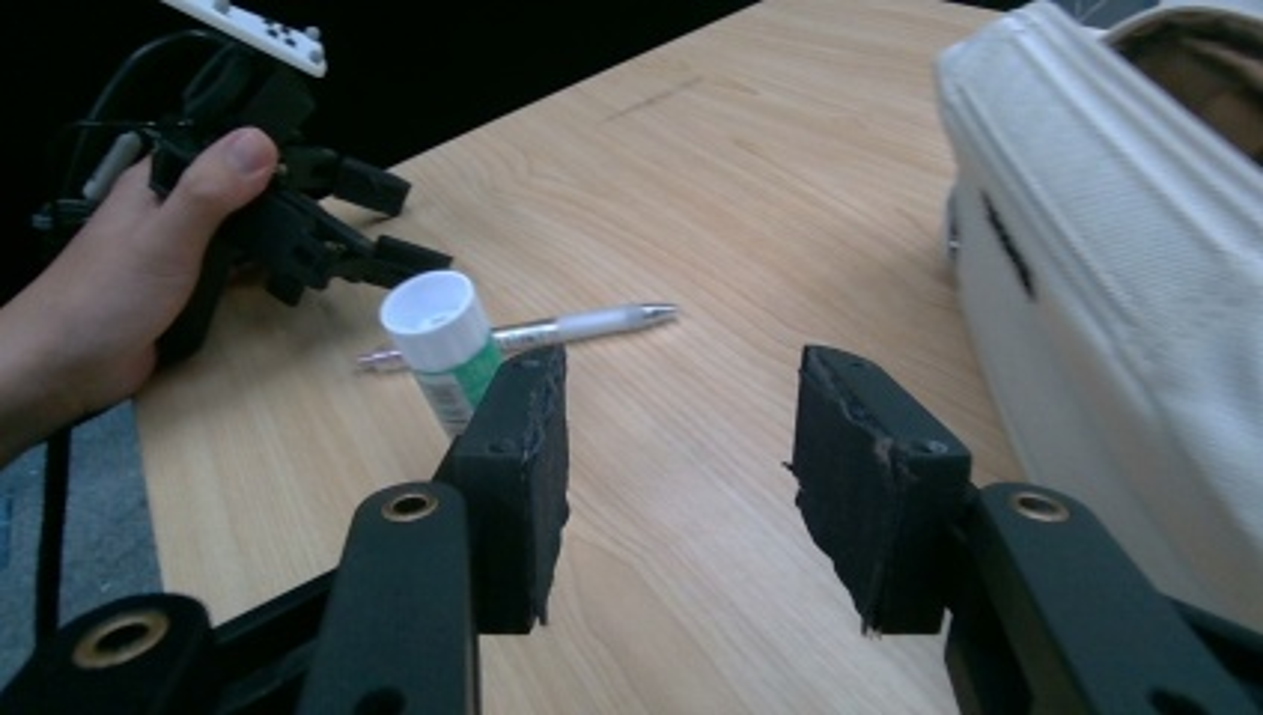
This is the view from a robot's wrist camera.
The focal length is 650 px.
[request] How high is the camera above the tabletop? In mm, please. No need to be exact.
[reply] The camera is at 196 millimeters.
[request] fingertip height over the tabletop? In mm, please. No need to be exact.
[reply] The tips are 111 millimeters up.
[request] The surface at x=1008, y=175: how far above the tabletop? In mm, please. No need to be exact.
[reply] It's 92 millimeters up.
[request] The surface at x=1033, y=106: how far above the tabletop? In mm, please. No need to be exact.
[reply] It's 104 millimeters up.
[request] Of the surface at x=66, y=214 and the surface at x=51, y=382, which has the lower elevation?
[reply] The surface at x=51, y=382 is lower.
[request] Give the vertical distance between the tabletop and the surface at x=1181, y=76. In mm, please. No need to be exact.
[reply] Its height is 87 millimeters.
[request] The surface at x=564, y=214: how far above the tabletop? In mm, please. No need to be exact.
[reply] Its height is 0 millimeters.
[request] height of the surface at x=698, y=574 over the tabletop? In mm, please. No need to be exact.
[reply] Its height is 0 millimeters.
